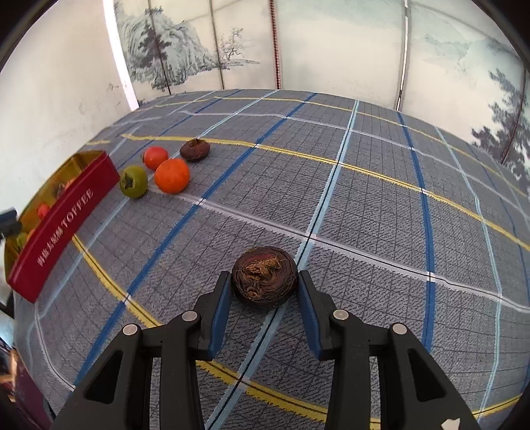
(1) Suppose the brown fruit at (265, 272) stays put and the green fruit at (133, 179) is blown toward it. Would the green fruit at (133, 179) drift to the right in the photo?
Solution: yes
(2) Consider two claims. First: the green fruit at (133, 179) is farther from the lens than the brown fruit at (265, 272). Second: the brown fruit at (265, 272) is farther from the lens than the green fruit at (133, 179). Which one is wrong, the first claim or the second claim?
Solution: the second claim
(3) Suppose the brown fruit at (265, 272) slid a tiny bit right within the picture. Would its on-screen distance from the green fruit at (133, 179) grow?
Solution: yes
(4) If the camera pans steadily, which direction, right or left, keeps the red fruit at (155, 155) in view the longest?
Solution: left
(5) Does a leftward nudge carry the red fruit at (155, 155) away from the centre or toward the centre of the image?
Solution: away from the centre
